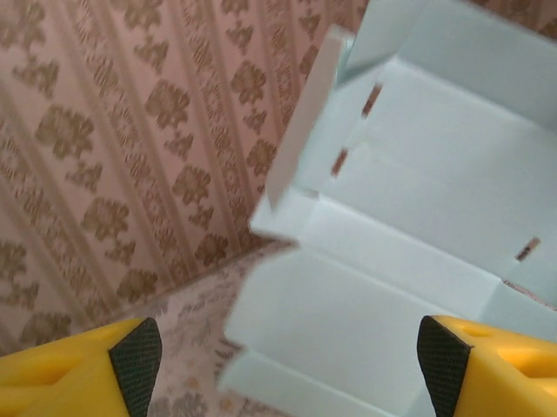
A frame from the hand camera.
- estimated depth of point (501, 238): 221 mm.
- measured depth of point (317, 246): 228 mm.
- point (457, 241) depth: 226 mm.
- closer to camera (point (257, 308) vs point (150, 117)): Point (257, 308).
